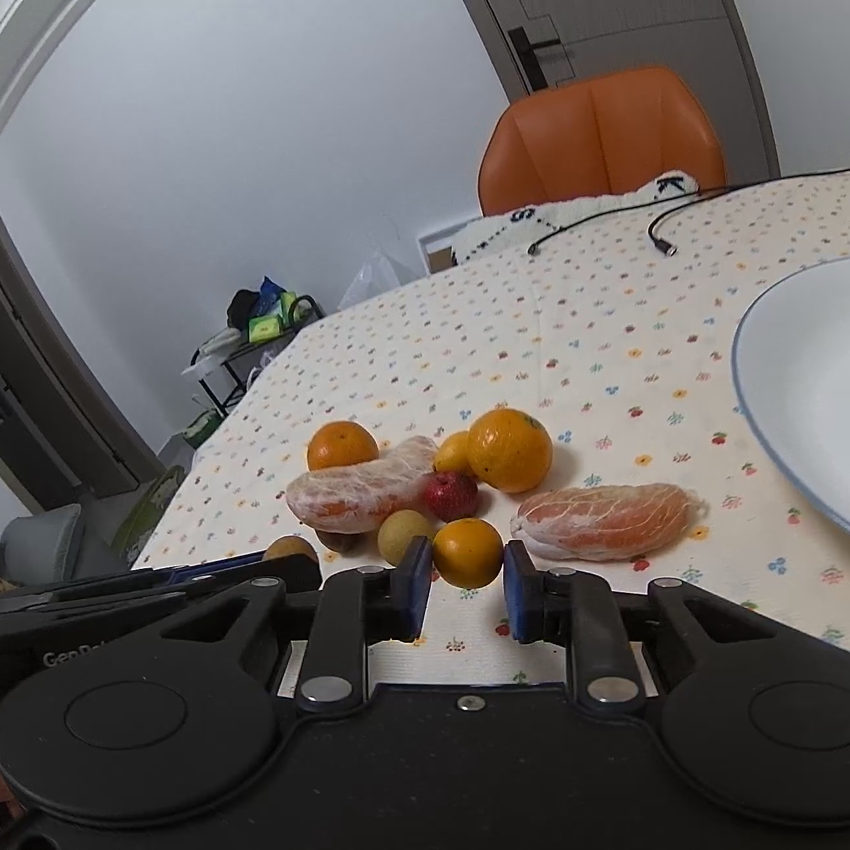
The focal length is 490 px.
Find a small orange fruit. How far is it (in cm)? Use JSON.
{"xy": [339, 444], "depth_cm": 26.1}
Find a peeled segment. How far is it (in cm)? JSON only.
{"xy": [342, 500], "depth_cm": 21.0}
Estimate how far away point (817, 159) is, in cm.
101.6
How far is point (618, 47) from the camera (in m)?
1.17
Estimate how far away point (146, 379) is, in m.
2.25
